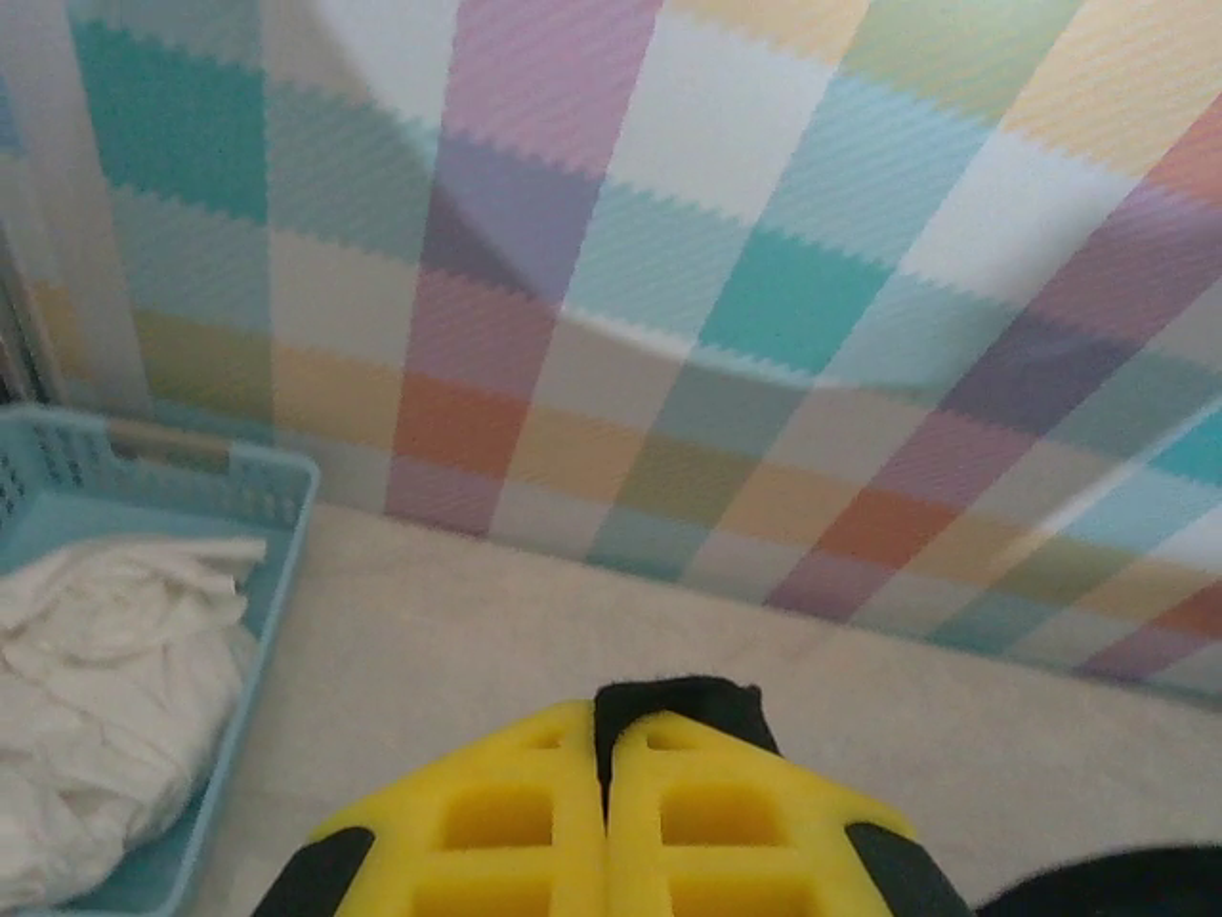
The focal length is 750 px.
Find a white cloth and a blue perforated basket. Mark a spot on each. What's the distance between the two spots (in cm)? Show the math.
White cloth: at (125, 640), depth ≈ 45.5 cm
Blue perforated basket: at (83, 476), depth ≈ 52.8 cm
Gap in the image plane ≈ 12.5 cm
Depth gap = 52.8 - 45.5 = 7.3 cm
Distance = sqrt(gap in the image plane^2 + depth gap^2) = sqrt(12.5^2 + 7.3^2) = 14.5 cm
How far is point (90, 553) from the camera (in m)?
0.471
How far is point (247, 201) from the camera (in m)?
0.414
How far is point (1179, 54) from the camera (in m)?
0.336
